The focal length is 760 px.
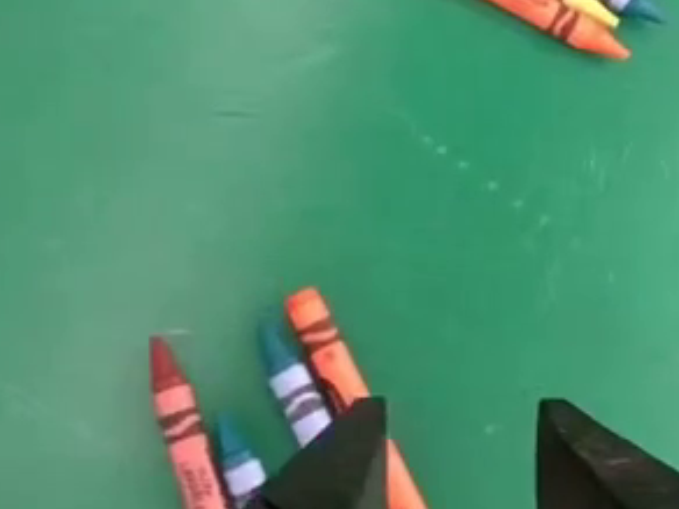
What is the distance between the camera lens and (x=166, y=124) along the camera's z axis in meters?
0.192

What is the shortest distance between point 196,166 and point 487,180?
0.076 meters

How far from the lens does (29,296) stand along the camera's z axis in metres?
0.175

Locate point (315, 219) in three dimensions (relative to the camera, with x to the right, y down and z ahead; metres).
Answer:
(-0.006, -0.008, 0.192)

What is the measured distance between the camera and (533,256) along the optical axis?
201 millimetres

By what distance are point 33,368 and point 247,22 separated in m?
0.101

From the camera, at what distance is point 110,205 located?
184mm

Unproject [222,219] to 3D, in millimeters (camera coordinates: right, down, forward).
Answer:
(-28, -8, 188)

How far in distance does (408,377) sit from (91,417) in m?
0.074

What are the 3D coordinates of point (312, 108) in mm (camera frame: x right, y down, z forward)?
(-6, -37, 200)

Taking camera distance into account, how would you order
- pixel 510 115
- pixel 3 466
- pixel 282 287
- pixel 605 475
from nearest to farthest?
pixel 605 475, pixel 3 466, pixel 282 287, pixel 510 115

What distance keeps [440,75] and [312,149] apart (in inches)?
1.70

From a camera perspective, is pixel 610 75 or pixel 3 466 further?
pixel 610 75

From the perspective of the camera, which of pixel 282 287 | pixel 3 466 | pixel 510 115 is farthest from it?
pixel 510 115

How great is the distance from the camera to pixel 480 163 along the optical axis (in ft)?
0.673

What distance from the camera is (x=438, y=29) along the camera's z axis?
21.4 cm

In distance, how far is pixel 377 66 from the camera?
207 millimetres

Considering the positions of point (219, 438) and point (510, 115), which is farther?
point (510, 115)

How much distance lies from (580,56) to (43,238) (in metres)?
0.154

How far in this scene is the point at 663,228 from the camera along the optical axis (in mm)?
211

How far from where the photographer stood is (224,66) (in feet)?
0.652

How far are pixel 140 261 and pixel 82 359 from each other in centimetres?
2.6

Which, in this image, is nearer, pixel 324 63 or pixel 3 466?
pixel 3 466
